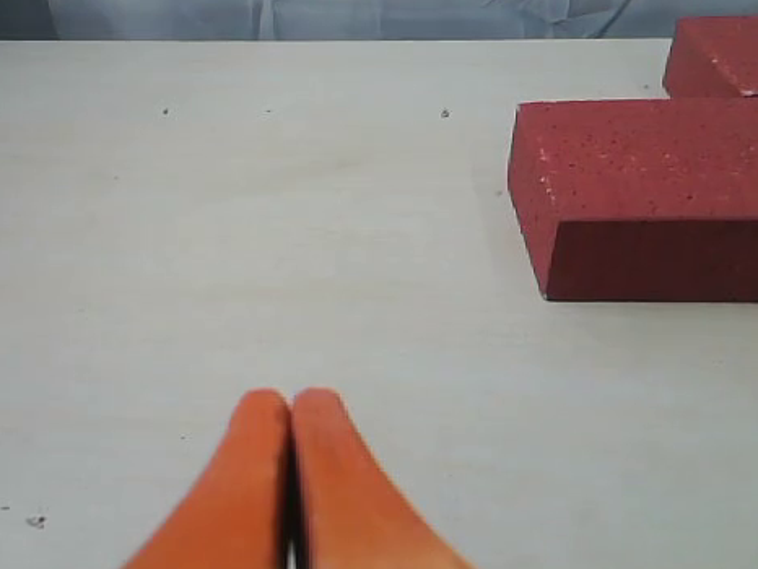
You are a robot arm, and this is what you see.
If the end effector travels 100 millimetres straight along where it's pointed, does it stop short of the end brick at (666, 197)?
yes

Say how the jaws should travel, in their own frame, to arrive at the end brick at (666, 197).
17.7 centimetres right, 4.1 centimetres down and 25.7 centimetres forward

